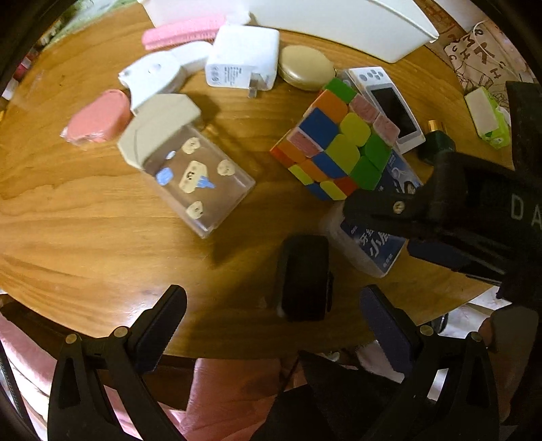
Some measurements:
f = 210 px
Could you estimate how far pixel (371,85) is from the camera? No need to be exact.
Close to 0.16 m.
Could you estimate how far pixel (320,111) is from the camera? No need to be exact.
Close to 0.12 m.
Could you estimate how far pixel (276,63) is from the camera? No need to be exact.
Close to 0.14 m.
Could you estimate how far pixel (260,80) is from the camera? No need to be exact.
Close to 0.15 m.
